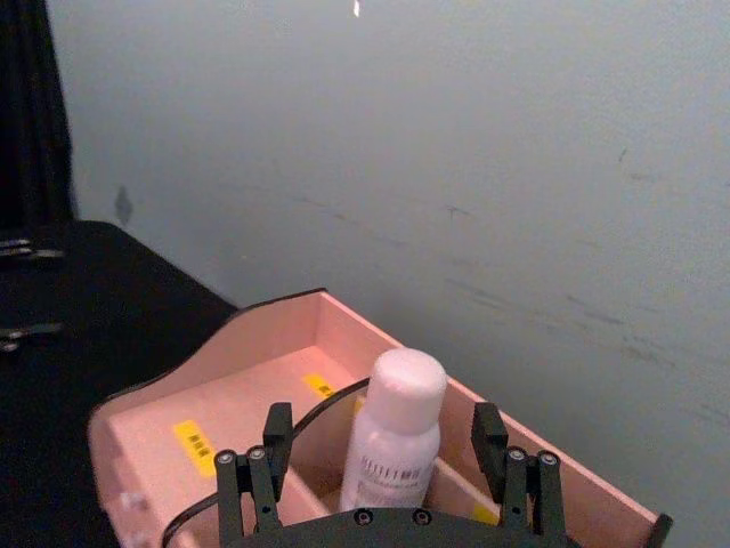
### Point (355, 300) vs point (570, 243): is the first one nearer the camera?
no

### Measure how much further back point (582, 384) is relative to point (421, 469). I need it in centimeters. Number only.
12.1

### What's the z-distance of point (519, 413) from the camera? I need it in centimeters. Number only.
37.1

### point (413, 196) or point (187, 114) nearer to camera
point (413, 196)

